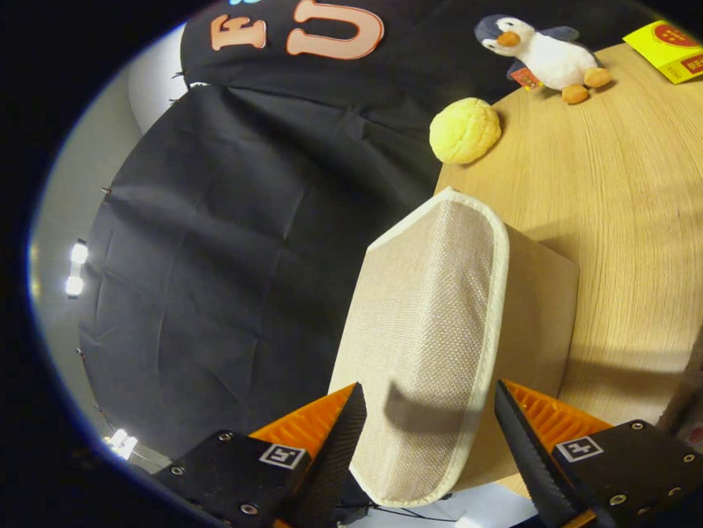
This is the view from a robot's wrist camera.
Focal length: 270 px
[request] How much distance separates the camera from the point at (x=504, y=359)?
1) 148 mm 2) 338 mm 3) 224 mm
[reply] 1)
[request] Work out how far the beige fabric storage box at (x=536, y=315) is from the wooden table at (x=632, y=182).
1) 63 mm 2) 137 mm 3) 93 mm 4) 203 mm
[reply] 4)
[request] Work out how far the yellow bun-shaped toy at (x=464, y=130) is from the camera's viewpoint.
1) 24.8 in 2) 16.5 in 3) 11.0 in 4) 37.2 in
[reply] 2)
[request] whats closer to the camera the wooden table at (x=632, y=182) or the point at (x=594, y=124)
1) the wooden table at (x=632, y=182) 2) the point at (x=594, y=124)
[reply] 1)
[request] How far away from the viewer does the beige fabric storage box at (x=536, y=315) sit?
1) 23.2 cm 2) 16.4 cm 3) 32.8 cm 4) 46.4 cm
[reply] 2)
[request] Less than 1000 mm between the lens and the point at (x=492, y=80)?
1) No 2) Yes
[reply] 2)
